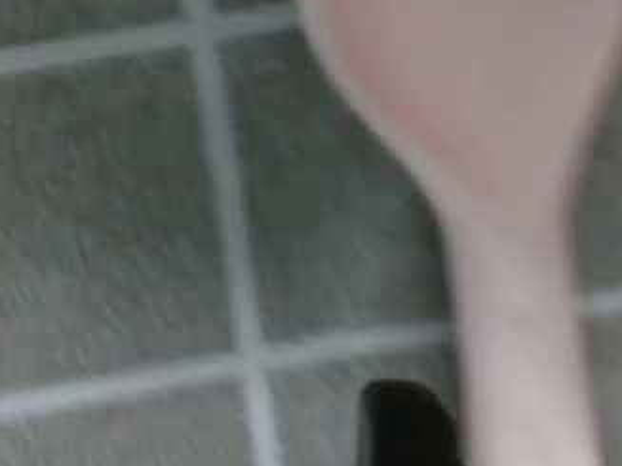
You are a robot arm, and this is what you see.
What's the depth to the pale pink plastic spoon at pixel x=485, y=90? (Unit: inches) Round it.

Roughly 6 in.

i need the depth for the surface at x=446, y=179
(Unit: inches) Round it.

Close to 6 in.

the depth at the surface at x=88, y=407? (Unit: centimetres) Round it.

Somewhere near 16 cm.

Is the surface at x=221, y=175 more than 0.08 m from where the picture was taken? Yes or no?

Yes.

